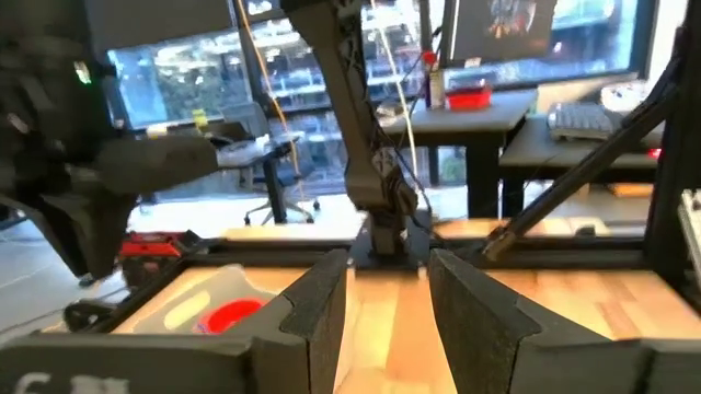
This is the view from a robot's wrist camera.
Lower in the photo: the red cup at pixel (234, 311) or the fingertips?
The red cup at pixel (234, 311).

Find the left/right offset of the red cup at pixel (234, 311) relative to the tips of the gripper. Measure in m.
Left: 0.137 meters.

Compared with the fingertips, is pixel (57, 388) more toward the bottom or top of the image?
Bottom.

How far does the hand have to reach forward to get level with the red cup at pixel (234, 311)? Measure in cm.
Approximately 21.6 centimeters.

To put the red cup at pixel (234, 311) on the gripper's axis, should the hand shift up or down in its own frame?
Down.

